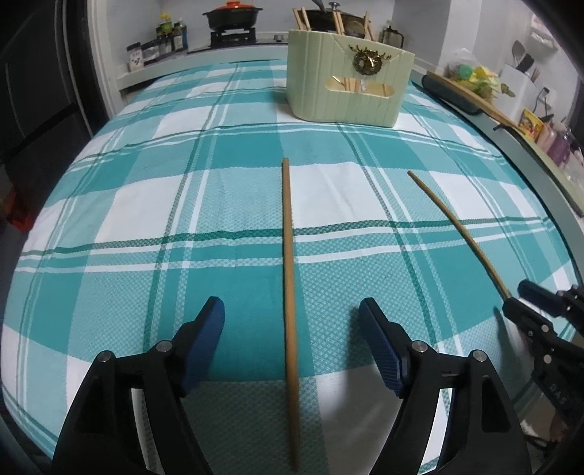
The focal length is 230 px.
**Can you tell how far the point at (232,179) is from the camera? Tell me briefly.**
Close to 18.8 cm.

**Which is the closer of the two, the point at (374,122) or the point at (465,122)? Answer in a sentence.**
The point at (374,122) is closest.

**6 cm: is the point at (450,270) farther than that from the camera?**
yes

